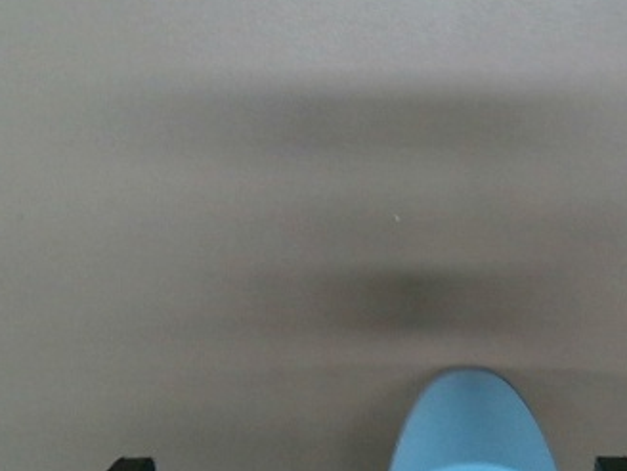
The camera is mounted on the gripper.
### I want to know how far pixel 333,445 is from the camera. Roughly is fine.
15 inches

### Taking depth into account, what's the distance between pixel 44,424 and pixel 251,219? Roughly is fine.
6 inches

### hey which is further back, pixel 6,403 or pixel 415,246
pixel 6,403

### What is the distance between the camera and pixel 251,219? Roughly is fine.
14 inches

